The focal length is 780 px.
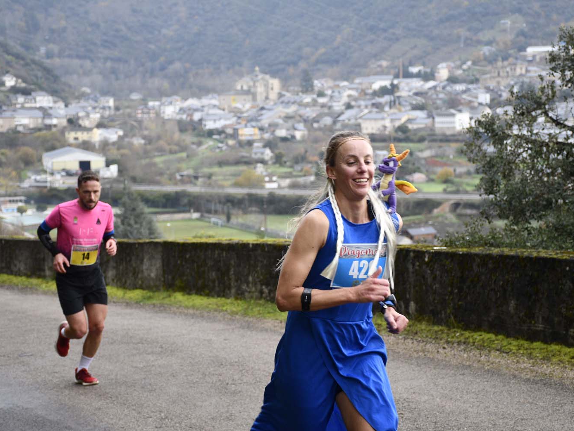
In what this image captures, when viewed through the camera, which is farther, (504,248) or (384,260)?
(504,248)

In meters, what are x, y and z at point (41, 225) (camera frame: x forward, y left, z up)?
(7.64, 2.41, -0.09)

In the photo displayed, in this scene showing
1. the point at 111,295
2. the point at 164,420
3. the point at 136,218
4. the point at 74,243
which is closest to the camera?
the point at 164,420

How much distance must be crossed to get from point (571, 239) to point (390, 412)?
29.8 feet

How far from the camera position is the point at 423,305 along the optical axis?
9.14m

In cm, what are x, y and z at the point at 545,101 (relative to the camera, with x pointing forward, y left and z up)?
(1430, -480, 212)

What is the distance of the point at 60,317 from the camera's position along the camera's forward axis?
1157 cm

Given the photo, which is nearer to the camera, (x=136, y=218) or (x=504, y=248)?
(x=504, y=248)

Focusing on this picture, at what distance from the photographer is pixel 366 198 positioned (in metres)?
3.80

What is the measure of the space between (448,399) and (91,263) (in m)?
3.59

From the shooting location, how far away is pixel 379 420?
11.3 ft

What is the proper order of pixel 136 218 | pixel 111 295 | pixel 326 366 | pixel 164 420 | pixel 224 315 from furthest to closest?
pixel 136 218
pixel 111 295
pixel 224 315
pixel 164 420
pixel 326 366

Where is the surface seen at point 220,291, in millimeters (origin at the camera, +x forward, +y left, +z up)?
(12027, 1033, -1170)

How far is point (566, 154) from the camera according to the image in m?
13.6

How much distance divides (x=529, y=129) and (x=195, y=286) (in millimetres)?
6634

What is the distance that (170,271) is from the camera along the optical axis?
510 inches

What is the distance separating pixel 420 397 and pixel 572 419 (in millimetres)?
1294

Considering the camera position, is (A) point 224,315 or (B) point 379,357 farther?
(A) point 224,315

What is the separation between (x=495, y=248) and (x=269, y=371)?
310 cm

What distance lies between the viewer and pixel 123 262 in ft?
45.9

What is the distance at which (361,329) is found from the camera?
3661 millimetres

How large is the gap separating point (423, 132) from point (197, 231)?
2168 centimetres

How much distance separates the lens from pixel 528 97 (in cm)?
1447
